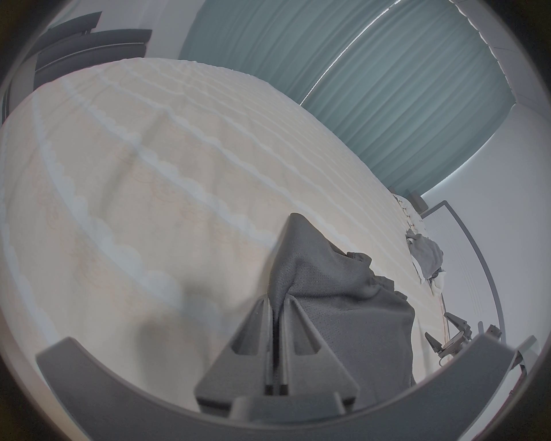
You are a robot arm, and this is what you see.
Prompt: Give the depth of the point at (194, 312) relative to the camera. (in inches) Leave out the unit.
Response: 3.0

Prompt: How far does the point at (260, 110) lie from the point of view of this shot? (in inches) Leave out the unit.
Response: 13.1

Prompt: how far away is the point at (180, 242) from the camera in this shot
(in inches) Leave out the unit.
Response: 3.7

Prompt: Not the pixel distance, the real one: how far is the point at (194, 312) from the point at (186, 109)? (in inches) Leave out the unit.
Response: 10.0

